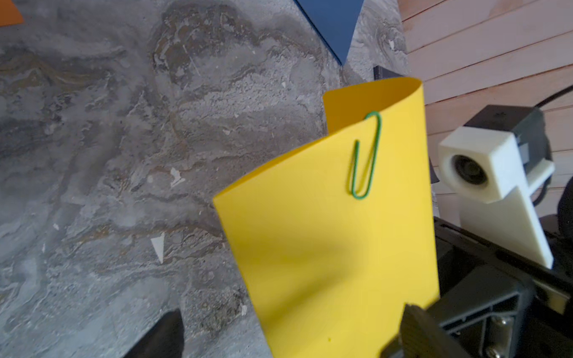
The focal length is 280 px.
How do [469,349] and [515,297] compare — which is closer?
[515,297]

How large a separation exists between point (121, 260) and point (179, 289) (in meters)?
0.046

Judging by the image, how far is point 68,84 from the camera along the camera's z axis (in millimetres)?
179

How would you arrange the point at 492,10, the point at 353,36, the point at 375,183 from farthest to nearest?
the point at 492,10, the point at 353,36, the point at 375,183

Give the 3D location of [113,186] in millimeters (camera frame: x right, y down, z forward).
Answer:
(-115, 4, 192)

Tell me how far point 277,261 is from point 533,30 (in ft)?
2.065

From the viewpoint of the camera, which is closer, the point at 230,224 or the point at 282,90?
the point at 230,224

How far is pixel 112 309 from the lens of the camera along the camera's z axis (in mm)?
189

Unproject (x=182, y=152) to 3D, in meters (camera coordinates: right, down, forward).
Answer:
(-0.082, -0.020, 0.225)

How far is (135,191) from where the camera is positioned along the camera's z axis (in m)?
0.201

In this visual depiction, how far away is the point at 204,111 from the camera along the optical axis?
0.240 m

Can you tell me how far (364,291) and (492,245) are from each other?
0.362 feet

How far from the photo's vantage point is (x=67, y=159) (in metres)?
0.177

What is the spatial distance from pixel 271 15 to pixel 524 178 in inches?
10.60

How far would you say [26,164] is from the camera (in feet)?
0.540

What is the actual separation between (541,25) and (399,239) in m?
0.580

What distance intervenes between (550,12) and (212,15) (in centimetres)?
56.1

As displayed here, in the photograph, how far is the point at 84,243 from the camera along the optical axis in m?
0.181

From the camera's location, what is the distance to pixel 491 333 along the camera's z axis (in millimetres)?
163

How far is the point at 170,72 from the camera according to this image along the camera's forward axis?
0.223 metres

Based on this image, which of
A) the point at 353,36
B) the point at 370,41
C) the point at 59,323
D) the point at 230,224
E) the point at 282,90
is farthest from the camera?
the point at 370,41

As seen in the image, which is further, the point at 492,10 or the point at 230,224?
the point at 492,10

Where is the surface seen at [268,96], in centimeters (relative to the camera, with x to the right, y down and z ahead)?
(-1.9, -8.0, 29.0)
